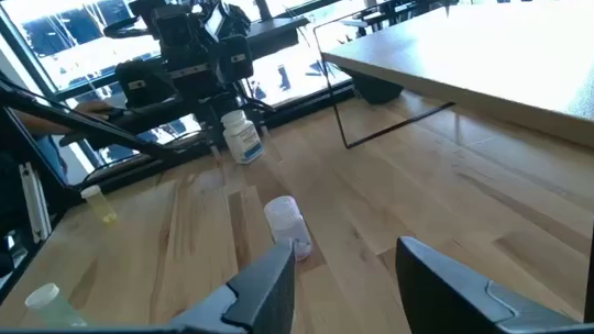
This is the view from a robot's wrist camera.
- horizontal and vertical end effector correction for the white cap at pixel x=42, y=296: 267 mm left; 153 mm down
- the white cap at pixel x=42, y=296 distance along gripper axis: 177 mm
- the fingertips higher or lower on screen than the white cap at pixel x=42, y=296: higher
